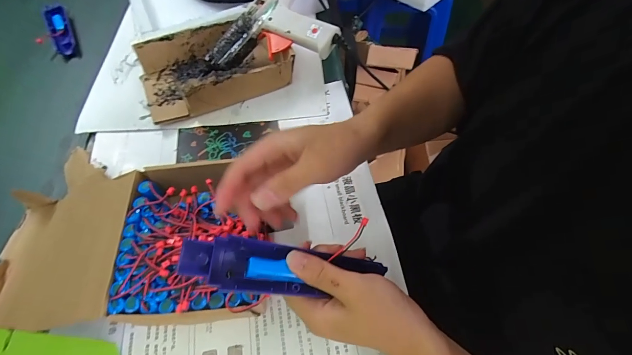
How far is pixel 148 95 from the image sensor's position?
0.487 meters

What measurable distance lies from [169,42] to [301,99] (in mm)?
231

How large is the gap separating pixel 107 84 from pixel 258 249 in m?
0.429

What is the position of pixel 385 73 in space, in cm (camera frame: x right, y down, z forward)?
(18.9, -28.6, 87.7)

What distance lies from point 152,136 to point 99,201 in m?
0.128

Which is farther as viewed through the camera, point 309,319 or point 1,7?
point 1,7

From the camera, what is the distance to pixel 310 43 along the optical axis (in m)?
0.455

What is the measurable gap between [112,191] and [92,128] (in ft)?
0.497

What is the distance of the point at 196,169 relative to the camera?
36.8 centimetres

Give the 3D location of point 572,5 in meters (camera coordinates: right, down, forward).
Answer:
(0.166, -0.112, 0.207)

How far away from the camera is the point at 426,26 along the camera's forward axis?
1.316m

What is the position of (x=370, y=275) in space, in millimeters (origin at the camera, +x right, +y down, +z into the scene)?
(42, 76, 249)

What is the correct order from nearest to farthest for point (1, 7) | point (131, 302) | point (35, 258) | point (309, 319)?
1. point (309, 319)
2. point (131, 302)
3. point (35, 258)
4. point (1, 7)

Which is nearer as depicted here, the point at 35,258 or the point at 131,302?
the point at 131,302

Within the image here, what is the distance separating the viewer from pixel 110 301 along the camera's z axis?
0.946 ft

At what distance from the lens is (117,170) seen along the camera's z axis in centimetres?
42.3

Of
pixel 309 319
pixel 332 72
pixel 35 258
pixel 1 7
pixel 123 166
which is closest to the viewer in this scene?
pixel 309 319

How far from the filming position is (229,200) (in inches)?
10.36

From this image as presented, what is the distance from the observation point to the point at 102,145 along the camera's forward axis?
1.453 ft

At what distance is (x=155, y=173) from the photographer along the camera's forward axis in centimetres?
36.8

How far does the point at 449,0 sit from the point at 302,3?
63.2cm

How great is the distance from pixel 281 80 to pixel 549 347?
0.427 metres

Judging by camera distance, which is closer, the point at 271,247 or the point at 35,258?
the point at 271,247
